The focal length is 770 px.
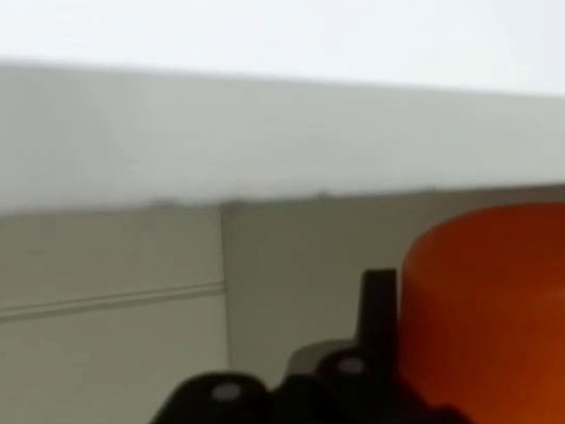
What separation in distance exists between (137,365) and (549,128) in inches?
12.16

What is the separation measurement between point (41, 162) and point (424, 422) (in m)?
0.06

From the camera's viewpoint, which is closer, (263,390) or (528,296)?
(263,390)

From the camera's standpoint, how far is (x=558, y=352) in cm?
13.8

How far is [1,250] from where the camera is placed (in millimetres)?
346

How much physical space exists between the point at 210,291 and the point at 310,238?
78mm

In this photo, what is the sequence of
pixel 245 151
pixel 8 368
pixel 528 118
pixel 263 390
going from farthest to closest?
1. pixel 8 368
2. pixel 263 390
3. pixel 528 118
4. pixel 245 151

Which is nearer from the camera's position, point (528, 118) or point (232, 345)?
point (528, 118)

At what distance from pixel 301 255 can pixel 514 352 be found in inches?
8.33

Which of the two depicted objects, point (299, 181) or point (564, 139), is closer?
point (299, 181)

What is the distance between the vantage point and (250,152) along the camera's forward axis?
0.251 feet

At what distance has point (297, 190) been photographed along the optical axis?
0.08 meters

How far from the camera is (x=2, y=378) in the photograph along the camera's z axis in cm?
34.8

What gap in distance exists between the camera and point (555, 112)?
0.10m

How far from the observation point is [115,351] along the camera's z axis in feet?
1.22

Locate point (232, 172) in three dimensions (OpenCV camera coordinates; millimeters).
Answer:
(-5, -4, 76)

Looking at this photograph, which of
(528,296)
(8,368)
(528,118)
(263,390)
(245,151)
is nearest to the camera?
(245,151)

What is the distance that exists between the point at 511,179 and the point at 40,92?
2.26 inches

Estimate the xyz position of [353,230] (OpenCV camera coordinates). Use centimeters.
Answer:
(2.9, 0.8, 31.5)

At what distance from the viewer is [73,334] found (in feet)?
1.19

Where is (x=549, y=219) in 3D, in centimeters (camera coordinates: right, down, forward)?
(6.2, 0.2, 17.2)

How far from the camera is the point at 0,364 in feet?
1.14
